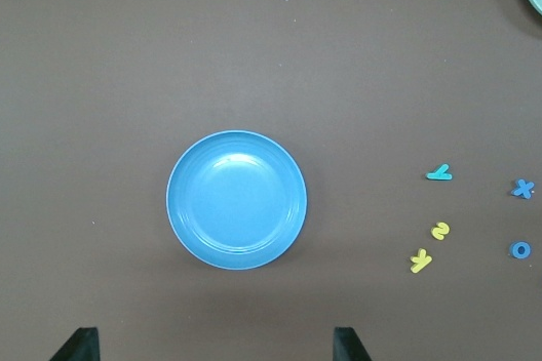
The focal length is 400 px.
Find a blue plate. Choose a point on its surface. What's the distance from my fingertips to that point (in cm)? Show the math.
Where the fingertips would meet: pixel (217, 336), depth ≈ 16.4 cm
Blue plate: pixel (235, 192), depth ≈ 57.5 cm
Forward = object depth - fingertip depth = 57.5 - 16.4 = 41.1 cm
Right of the fingertips ≈ 0.1 cm
Down from the fingertips ≈ -5.3 cm
Straight-line distance = sqrt(forward^2 + right^2 + down^2) = sqrt(41.1^2 + 0.1^2 + (-5.3)^2) = 41.4 cm
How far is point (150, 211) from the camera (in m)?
0.589
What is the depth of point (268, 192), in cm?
57.3
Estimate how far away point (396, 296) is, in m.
0.584
